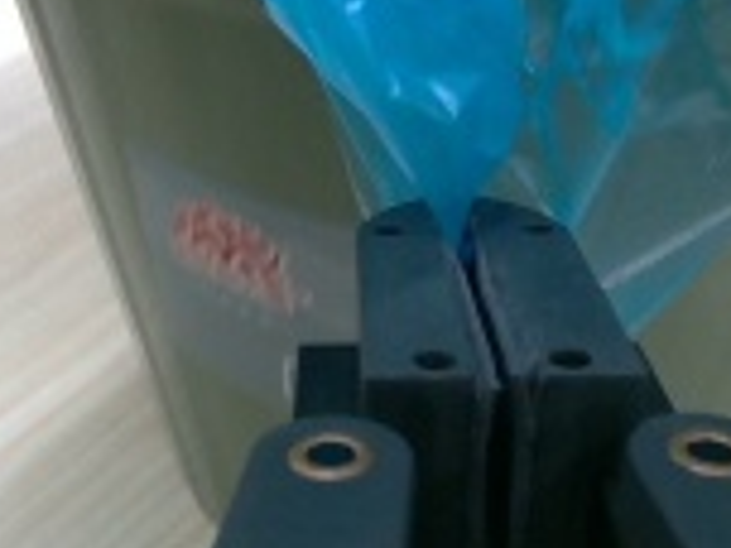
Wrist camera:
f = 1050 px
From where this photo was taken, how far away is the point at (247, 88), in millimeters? Approximately 152 millimeters.
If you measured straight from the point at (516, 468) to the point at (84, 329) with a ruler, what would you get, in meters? Approximately 0.267 meters.
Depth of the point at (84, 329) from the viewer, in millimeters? Approximately 330 millimeters.
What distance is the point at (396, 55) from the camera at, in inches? Approximately 4.0 inches.
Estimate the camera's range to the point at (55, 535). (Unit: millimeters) Approximately 274 millimeters.
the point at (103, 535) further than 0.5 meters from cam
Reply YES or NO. NO.
